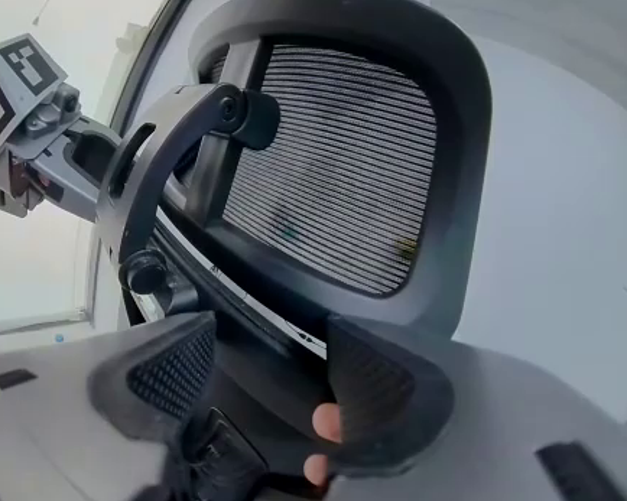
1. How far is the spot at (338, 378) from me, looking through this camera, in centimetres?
About 9.2 centimetres from the camera.
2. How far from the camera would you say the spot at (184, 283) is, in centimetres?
It's roughly 9.6 centimetres from the lens.
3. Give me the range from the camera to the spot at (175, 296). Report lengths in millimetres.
That's 91 millimetres.
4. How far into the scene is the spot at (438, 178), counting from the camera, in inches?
Close to 3.8 inches.
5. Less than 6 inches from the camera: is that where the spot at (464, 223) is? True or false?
True
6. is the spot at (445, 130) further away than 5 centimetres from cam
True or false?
True
